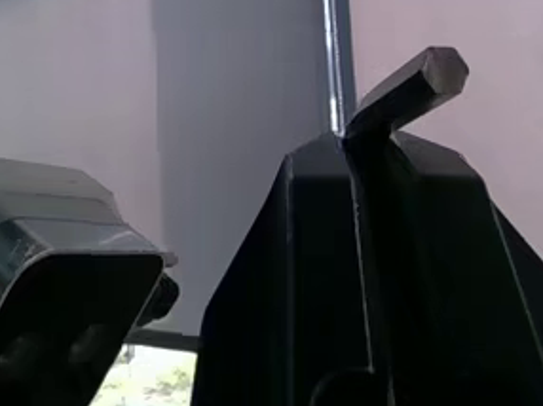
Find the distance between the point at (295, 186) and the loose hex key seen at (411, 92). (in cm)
1.6cm.
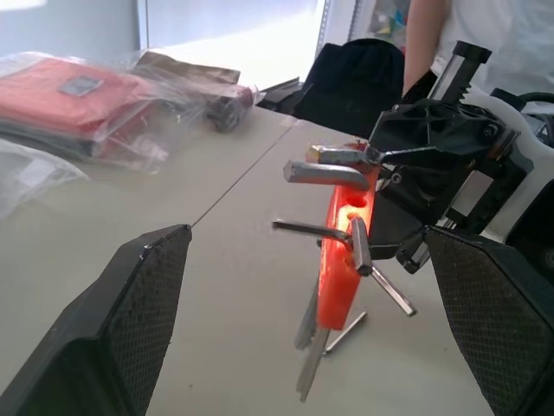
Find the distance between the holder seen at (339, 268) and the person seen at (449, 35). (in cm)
85.0cm.
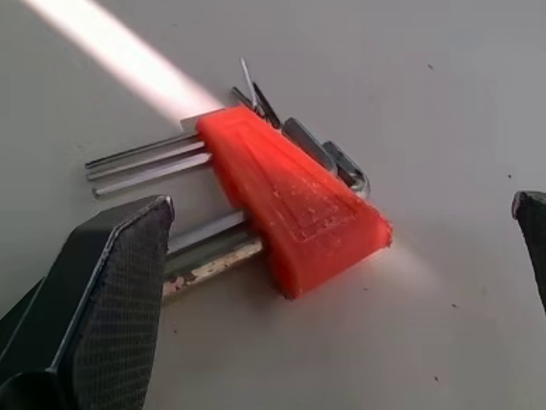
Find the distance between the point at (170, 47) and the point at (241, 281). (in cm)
7.5cm.
